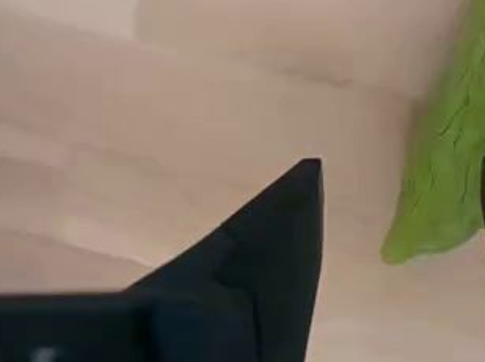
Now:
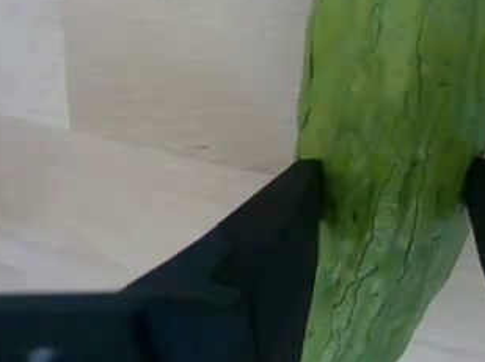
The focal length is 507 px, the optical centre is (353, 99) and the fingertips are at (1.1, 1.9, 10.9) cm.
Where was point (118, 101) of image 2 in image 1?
[193, 18]
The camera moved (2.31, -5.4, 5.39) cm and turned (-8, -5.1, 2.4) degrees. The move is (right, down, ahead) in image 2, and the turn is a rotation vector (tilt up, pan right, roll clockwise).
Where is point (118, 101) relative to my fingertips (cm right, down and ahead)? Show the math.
Same point in image 1: (193, 18)
Lens distortion: small
With the camera's turn undone = (193, 18) rotated by (8, 5.1, -2.4) degrees = (233, -48)
Parallax in y = -48 - 101 = -149 px
Pixels from centre = -48 - 99 = -147 px
Depth = (focal length × move down - pixels from centre × move ahead) / parallax = (507 × (-5.4) - (-147) × 5.39) / (-149) = (-2737.8 - (-792.33)) / (-149) = -1945.47 / (-149) = 13.1 cm
Right of the camera = (x - centre x) × depth / focal length = (118 - 353) × 13.1 / 507 = -6.1 cm
Down from the camera = (y - centre y) × depth / focal length = (101 - 99) × 13.1 / 507 = 0.1 cm
Offset = (right, down, depth) - fingertips = (-6.1, 0.1, 13.1) - (1.1, 1.9, 10.9) = (-7.2, -1.8, 2.2) cm
Would the fingertips close on that exact spot? no
